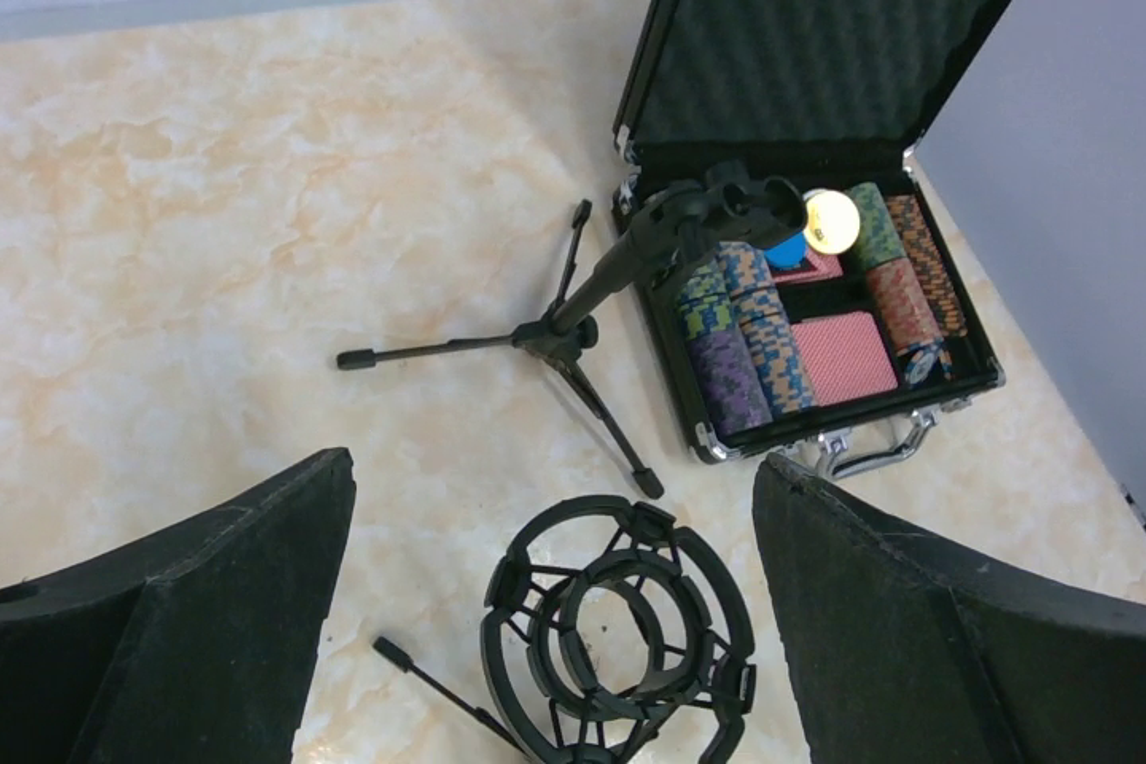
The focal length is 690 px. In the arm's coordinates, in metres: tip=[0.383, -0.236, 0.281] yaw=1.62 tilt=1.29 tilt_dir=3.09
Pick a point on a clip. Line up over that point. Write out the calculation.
Clip: pixel (608, 277)
Going straight down, the gripper lands at: (386, 593)
Error right in the picture ≈ 0.076 m
Error up in the picture ≈ 0.137 m
Picture right, in the arm's axes = (cos(yaw), sin(yaw)) = (cos(1.62), sin(1.62)) = (-0.049, 0.999)
Picture up, in the arm's axes = (-sin(yaw), cos(yaw)) = (-0.999, -0.049)
Move = error right · picture right + error up · picture up = 0.076 · (-0.049, 0.999) + 0.137 · (-0.999, -0.049) = (-0.141, 0.069) m
New position = tip + move = (0.383, -0.236) + (-0.141, 0.069) = (0.242, -0.167) m
Length of the move = √((-0.141)² + 0.069²) = 0.157 m
Lined up to begin with (within 0.02 m)? 0.157 ≥ 0.02, so no
